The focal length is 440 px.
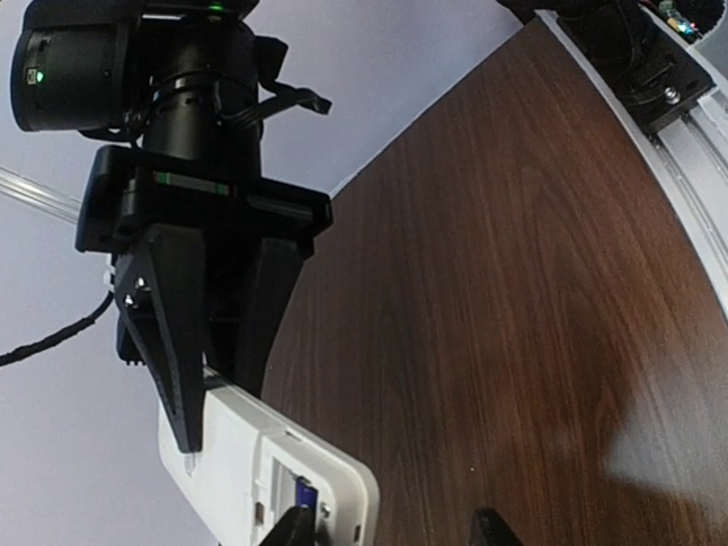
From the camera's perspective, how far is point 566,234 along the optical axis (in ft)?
0.983

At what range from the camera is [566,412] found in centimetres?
24.8

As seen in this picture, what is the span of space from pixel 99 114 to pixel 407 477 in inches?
13.06

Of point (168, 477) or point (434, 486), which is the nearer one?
point (434, 486)

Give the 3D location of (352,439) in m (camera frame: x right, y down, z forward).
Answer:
(-0.013, 0.162, 0.412)

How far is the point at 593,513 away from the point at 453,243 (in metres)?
0.262

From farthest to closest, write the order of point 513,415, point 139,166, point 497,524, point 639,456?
point 513,415
point 639,456
point 139,166
point 497,524

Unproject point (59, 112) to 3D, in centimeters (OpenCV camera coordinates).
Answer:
(-14.4, -7.7, 16.6)

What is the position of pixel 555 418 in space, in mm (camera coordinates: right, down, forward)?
(122, 92, 253)

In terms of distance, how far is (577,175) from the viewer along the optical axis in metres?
0.308

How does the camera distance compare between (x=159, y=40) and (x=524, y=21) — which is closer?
(x=159, y=40)

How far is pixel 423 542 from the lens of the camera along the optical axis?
0.293 meters

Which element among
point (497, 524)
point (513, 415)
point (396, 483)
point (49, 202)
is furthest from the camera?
point (49, 202)

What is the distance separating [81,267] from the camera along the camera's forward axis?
2.322 feet

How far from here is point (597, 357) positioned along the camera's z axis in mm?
245

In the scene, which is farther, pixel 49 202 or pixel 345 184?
pixel 49 202

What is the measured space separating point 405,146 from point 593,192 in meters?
0.292

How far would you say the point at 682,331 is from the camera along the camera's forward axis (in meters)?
0.204

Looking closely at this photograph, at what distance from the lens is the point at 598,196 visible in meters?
0.286

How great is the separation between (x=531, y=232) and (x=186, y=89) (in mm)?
264

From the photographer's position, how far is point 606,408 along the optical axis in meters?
0.227

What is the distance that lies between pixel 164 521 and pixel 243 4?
2.320 feet

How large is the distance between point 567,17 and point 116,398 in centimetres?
78.3
